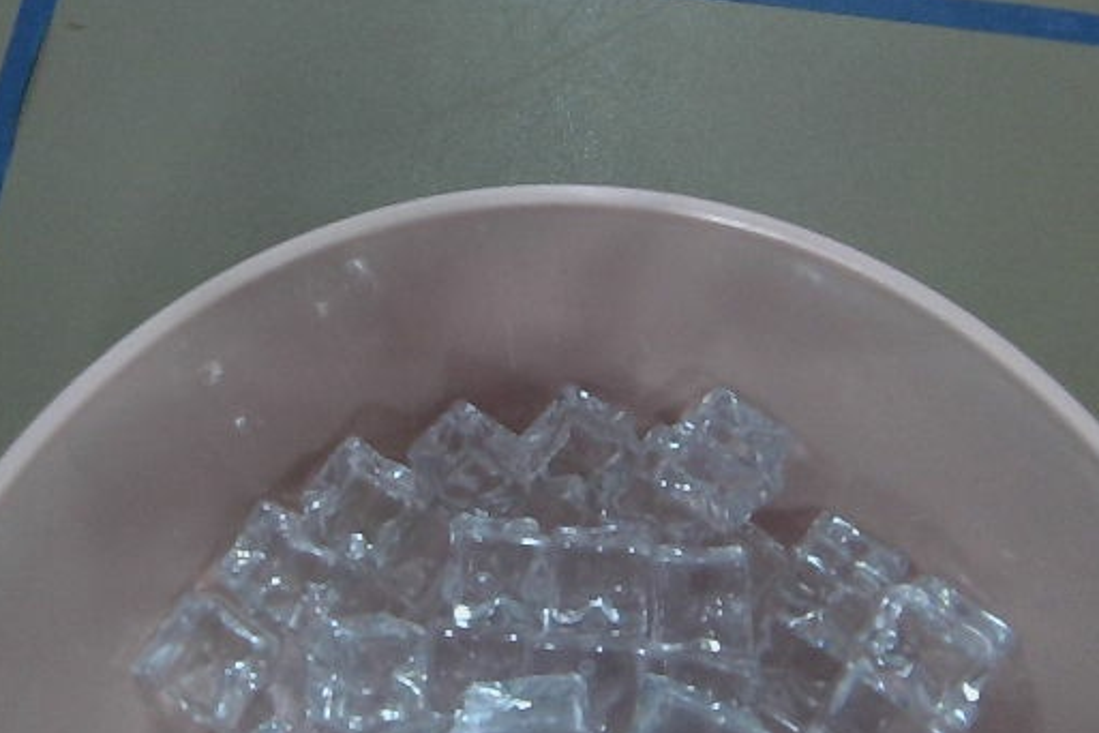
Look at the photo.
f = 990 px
Query: Judging by the image, how wide do you think the ice near 204,663 is? Reply in plain English.
Result: The ice near 204,663: about 2.3 cm.
Query: How far from the camera would you say the ice near 204,663 is? Reply in plain English.
Result: 19.4 cm or so.
